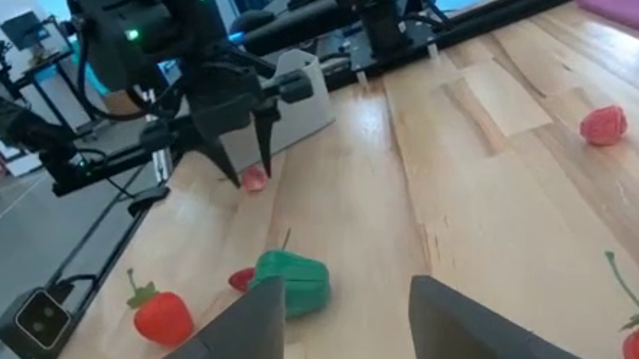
If a person has spotted the thin green stem near 609,253, is looking leftward in the picture the right advice for finding the red fruit near 163,323?
Yes
In a top-to-bottom list of what's in the photo, would the red fruit near 163,323 be placed after the thin green stem near 609,253?
Yes
Does nudging the thin green stem near 609,253 toward the right edge of the picture mean closing in on the red fruit near 163,323 sideways?
No
Scanning this photo from top to bottom, which do you reach first, the red fruit near 163,323 or the thin green stem near 609,253?
The thin green stem
